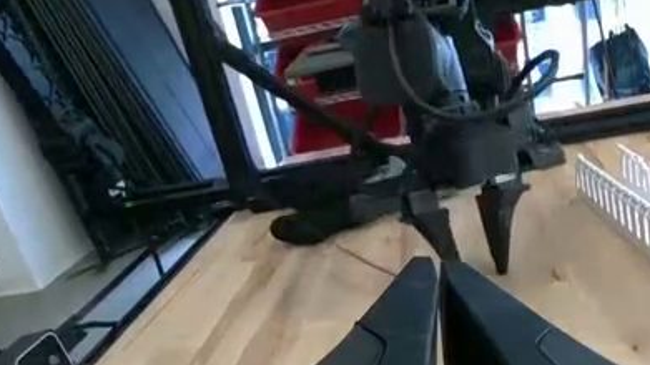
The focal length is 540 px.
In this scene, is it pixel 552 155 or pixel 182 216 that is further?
pixel 182 216

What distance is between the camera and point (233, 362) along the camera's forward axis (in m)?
0.420

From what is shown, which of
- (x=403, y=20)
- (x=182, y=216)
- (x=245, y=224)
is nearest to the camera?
(x=403, y=20)

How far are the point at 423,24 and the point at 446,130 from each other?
0.250 feet

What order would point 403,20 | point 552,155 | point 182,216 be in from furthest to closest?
point 182,216 → point 552,155 → point 403,20

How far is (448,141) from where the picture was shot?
38.6 cm

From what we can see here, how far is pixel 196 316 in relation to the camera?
51.0 cm

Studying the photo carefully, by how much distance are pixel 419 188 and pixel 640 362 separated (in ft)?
0.647

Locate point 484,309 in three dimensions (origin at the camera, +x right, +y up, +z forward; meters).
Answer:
(0.024, -0.019, 0.078)

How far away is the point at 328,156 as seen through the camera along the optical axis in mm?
826

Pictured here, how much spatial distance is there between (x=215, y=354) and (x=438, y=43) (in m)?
0.293

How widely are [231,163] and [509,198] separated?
0.439m

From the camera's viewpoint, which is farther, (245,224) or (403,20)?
(245,224)

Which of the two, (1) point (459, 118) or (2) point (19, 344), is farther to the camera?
(2) point (19, 344)

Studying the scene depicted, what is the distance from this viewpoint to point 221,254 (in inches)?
24.99

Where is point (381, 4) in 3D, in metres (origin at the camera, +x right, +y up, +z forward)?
(0.039, 0.121, 0.365)

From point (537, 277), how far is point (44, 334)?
0.398 metres

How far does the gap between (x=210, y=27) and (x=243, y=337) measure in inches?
16.05

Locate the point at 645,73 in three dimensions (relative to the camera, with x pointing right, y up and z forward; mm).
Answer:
(1632, 558, 2581)

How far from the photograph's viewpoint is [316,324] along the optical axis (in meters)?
0.437

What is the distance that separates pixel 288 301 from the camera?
1.603 feet

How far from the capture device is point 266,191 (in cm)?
76.3

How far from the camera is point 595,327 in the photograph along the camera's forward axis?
1.102ft
